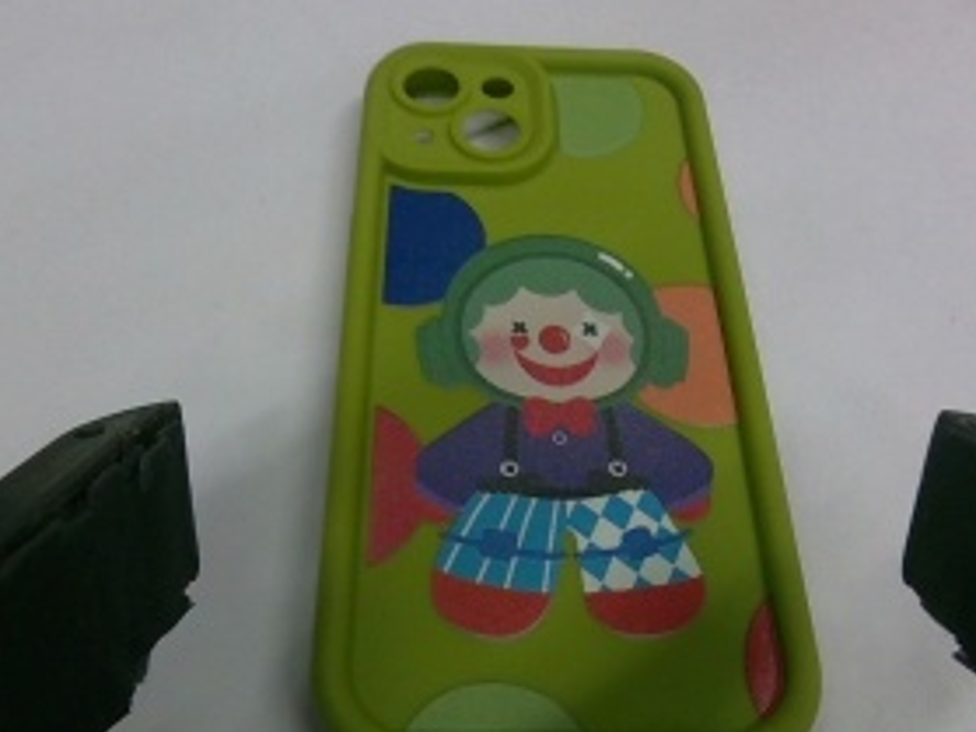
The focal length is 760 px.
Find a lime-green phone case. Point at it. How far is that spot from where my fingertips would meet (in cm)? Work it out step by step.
Where the fingertips would meet: at (544, 461), depth ≈ 11.4 cm
Lime-green phone case: at (564, 635), depth ≈ 11.4 cm
Forward = object depth - fingertip depth = 11.4 - 11.4 = 0.0 cm
Right of the fingertips ≈ 0.3 cm
Down from the fingertips ≈ 2.6 cm
Total distance = √(forward² + right² + down²) = √(0.0² + 0.3² + 2.6²) = 2.6 cm
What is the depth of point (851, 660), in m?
0.124
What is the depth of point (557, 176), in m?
0.156
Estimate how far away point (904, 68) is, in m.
0.192
